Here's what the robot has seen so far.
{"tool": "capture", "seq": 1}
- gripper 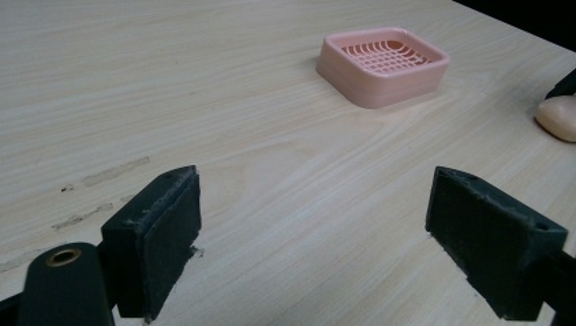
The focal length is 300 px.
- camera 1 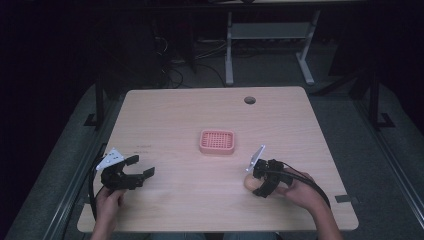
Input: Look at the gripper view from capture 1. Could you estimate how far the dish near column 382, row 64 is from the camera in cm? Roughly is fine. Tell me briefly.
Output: It's roughly 30 cm from the lens.
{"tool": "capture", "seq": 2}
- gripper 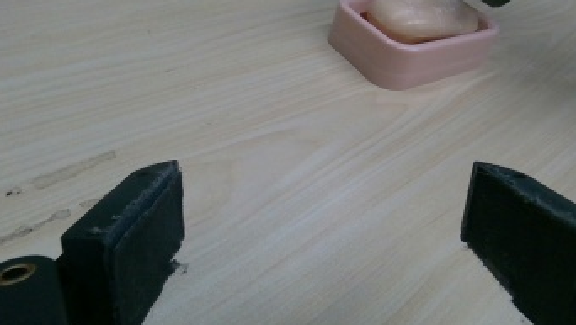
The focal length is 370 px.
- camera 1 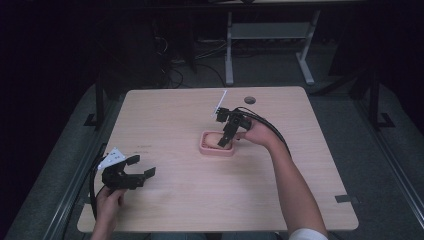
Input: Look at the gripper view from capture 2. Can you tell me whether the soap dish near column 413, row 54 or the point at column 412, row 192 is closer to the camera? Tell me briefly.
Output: The point at column 412, row 192 is closer to the camera.
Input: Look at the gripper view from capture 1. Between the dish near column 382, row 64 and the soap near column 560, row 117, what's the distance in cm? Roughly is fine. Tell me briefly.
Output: Looks like 18 cm.
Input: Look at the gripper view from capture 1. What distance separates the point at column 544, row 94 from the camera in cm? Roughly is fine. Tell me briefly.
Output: Roughly 35 cm.
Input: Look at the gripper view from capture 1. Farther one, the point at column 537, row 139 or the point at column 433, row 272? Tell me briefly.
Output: The point at column 537, row 139 is further away.
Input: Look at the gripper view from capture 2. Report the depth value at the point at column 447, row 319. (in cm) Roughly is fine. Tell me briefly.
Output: 16 cm, roughly.
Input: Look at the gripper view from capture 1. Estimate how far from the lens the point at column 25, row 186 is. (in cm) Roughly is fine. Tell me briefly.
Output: About 17 cm from the camera.
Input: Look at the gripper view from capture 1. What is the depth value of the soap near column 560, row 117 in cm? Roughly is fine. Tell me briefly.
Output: It's 29 cm away.
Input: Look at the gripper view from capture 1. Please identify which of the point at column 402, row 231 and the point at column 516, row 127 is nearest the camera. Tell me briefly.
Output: The nearer one is the point at column 402, row 231.
